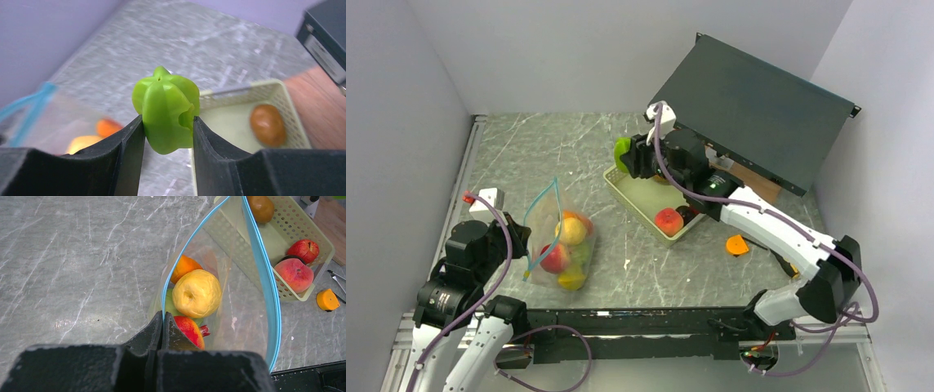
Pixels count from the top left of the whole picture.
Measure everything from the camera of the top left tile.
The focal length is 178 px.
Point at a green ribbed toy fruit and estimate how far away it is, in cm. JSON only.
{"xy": [167, 108], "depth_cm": 12.2}
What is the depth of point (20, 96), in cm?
58.4
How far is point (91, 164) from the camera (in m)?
0.053
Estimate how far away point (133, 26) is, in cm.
62.4
